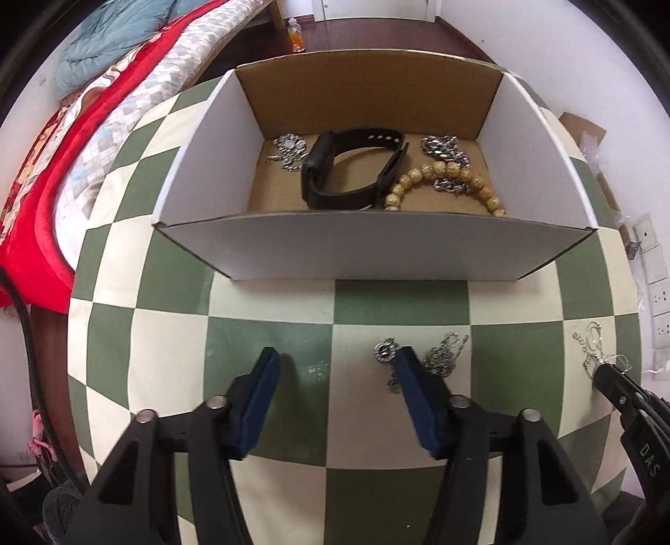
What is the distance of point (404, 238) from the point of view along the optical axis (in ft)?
0.28

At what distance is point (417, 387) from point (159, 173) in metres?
0.25

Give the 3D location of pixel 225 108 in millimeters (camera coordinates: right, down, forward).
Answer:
(-62, -97, 108)

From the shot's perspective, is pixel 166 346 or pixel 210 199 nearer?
pixel 210 199

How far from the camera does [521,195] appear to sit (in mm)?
110

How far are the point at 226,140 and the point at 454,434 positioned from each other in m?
0.17

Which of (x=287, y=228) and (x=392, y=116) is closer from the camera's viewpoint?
(x=287, y=228)

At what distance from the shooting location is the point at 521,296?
0.12 metres

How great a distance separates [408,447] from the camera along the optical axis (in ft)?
0.35

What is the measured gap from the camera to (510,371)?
0.11 metres

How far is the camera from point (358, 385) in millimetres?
119

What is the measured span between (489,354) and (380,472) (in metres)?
0.09

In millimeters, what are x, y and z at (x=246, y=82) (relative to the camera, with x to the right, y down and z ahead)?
(-56, -126, 117)

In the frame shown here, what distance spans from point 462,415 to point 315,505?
3.96 inches

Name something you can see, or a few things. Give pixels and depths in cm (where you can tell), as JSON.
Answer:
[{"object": "white cardboard box", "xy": [369, 251], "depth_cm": 9.7}, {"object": "beaded bracelet", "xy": [443, 172]}, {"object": "bed", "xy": [84, 138]}, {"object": "heavy silver chain", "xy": [448, 149]}, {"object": "black wristband", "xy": [347, 167], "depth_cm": 15.2}]

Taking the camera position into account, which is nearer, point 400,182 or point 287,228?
point 287,228

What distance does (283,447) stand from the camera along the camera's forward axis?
0.371 ft

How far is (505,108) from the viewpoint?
10.4 cm
